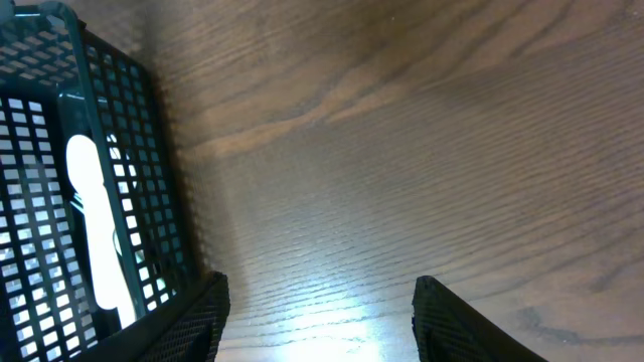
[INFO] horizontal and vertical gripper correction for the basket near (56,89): 24.2 centimetres left and 2.3 centimetres up
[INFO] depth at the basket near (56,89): 29.6 centimetres
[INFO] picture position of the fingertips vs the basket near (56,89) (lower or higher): lower
